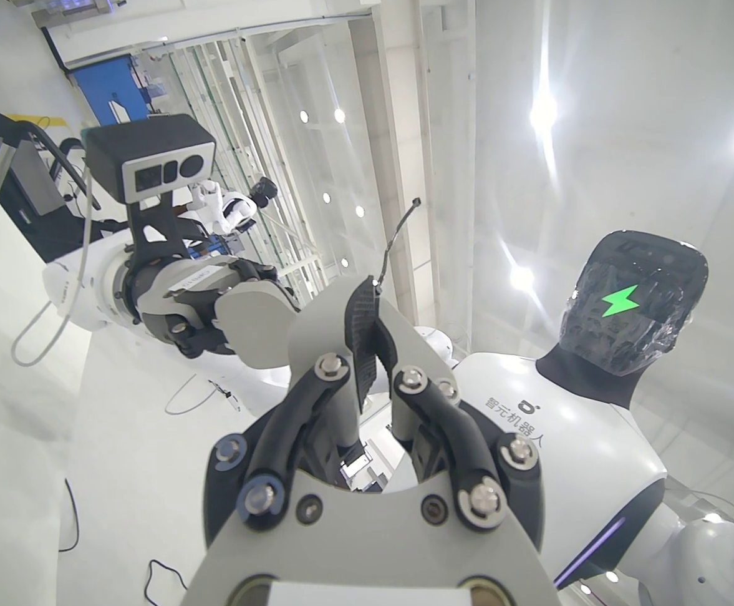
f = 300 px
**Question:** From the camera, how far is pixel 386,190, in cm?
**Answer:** around 520.7 cm

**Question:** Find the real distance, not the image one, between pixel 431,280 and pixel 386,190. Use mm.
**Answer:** around 1950 mm

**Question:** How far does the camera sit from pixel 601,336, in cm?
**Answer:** around 40.1 cm

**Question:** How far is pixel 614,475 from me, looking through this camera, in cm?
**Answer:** around 28.6 cm

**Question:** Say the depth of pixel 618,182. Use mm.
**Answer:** around 2968 mm

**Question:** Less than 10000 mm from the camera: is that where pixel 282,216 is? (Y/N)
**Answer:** Y

